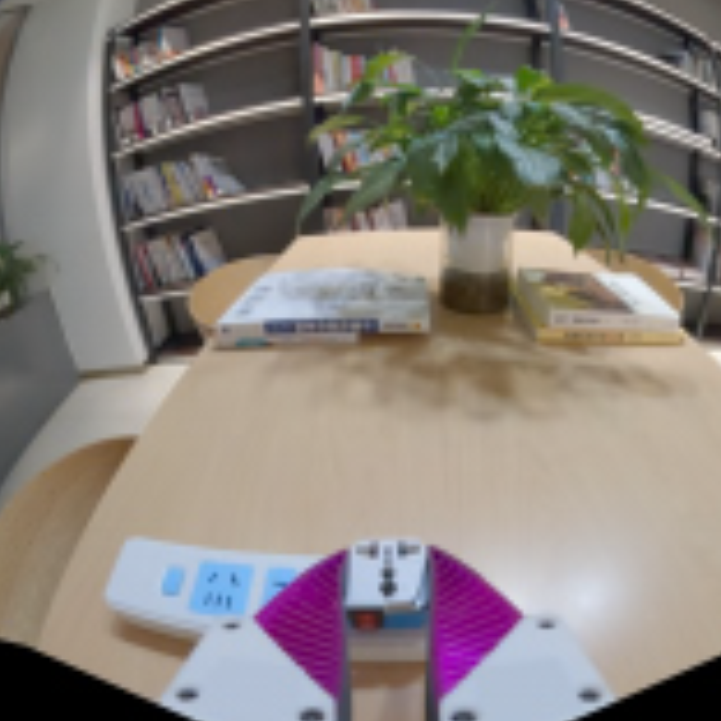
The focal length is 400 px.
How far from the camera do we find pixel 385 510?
0.258m

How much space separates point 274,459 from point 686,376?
451 mm

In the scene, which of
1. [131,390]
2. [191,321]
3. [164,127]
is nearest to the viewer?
[164,127]

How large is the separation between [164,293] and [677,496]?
222.1 cm

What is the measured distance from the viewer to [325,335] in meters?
0.465

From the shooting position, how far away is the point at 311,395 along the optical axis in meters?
0.385

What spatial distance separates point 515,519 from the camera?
23.7cm

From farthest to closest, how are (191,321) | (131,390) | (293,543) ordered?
(191,321)
(131,390)
(293,543)

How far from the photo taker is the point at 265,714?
5.5cm

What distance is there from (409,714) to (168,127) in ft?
7.372

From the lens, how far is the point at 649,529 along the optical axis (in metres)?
0.206

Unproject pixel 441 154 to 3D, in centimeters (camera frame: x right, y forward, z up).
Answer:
(6.7, 31.4, 18.0)

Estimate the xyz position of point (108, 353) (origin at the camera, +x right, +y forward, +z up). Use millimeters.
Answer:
(-1506, 2073, 75)

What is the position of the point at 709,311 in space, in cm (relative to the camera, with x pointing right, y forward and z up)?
(238.1, 197.8, 41.0)

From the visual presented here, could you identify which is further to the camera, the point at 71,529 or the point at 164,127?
the point at 164,127

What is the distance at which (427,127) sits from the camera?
1.435 feet

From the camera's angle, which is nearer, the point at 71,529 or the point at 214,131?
the point at 71,529

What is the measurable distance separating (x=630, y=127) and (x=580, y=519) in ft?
1.205

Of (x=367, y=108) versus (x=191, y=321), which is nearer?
(x=367, y=108)

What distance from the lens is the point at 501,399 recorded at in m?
0.351

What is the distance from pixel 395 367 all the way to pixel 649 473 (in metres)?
0.264

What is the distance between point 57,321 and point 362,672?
2613 millimetres

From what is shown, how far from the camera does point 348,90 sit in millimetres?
1510
